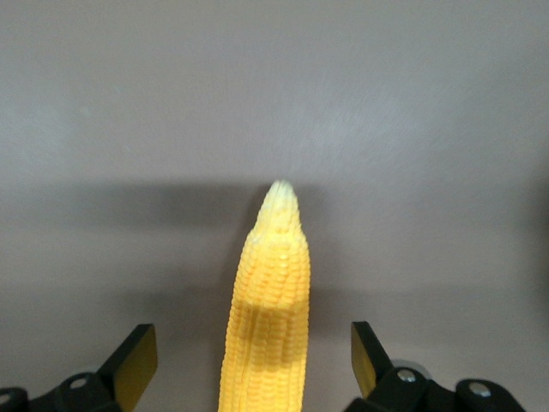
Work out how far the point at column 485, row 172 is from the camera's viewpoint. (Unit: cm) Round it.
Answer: About 20cm
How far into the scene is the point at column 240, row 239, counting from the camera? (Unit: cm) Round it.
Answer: About 20cm
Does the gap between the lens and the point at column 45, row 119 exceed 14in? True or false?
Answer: False
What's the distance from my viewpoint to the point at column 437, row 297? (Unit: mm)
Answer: About 204mm
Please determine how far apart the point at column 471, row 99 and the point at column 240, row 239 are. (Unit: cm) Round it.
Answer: About 16cm
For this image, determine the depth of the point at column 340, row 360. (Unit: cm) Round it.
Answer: About 21cm
